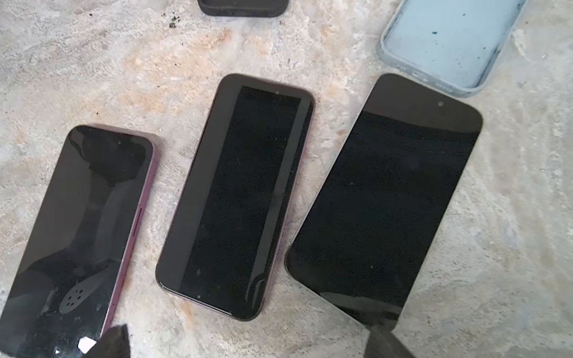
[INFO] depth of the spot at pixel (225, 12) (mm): 245
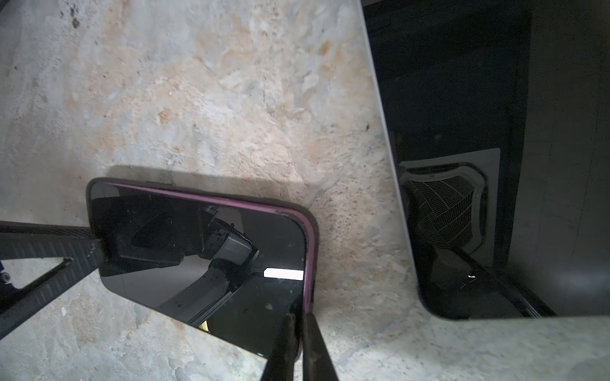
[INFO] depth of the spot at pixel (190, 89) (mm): 112
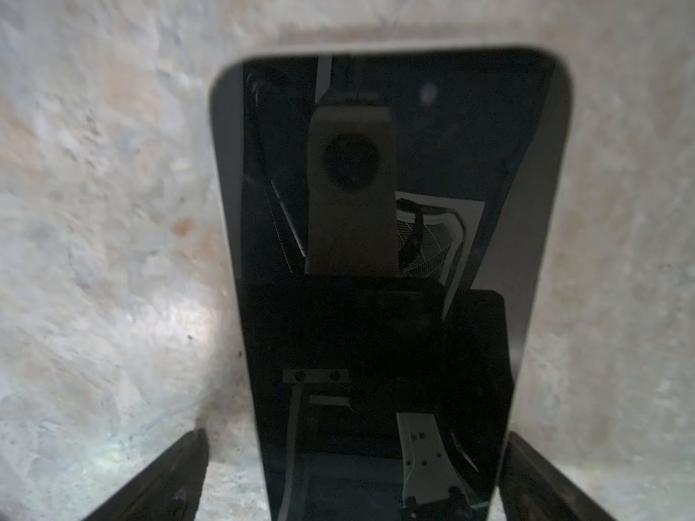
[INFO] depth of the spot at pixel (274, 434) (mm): 82
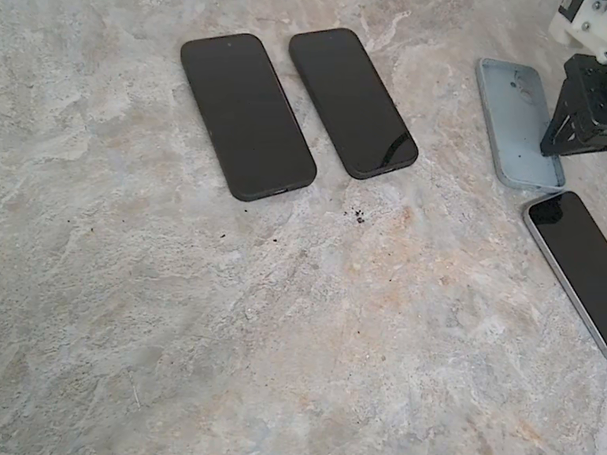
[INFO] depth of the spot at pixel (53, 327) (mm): 341
